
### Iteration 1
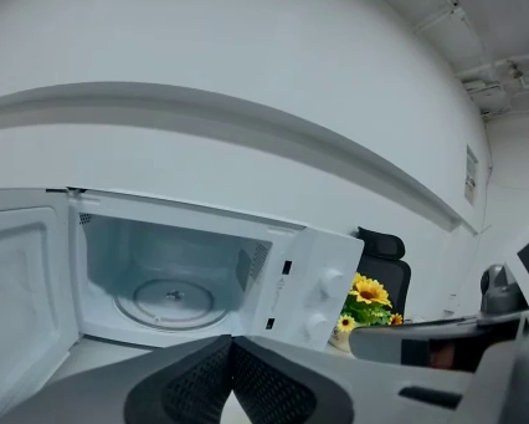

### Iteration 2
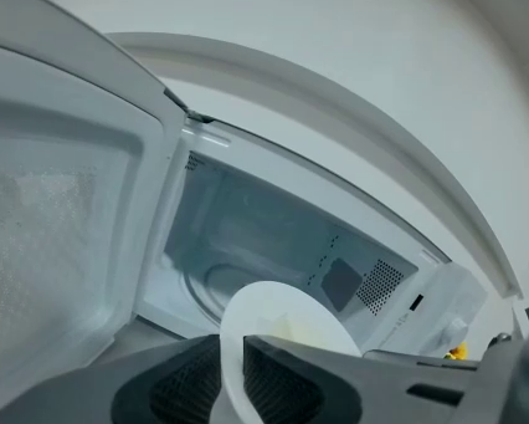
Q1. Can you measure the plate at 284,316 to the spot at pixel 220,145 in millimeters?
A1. 155 mm.

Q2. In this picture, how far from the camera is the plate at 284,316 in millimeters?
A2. 138 mm.

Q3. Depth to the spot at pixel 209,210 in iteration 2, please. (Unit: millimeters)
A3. 414 mm.

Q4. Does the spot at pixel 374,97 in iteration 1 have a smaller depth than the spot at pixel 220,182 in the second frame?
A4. No.

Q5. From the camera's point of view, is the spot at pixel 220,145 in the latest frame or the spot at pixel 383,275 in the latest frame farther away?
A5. The spot at pixel 383,275 in the latest frame.

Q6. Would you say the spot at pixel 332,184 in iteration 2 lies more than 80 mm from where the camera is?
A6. Yes.

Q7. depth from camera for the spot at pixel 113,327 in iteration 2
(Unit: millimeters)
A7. 135 mm.

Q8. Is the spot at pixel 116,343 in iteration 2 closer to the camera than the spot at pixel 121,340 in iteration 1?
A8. Yes.

